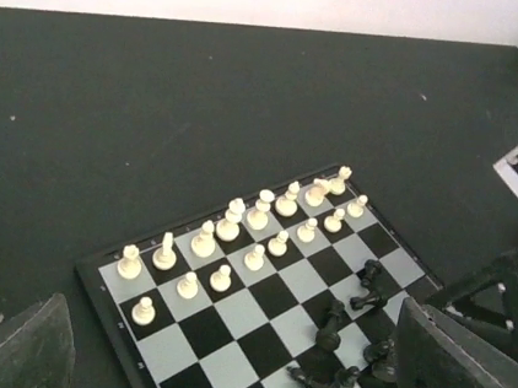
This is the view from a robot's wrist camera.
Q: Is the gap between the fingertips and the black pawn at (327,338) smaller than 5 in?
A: No
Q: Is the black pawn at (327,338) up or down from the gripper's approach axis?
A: Down
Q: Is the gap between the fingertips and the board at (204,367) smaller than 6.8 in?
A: No
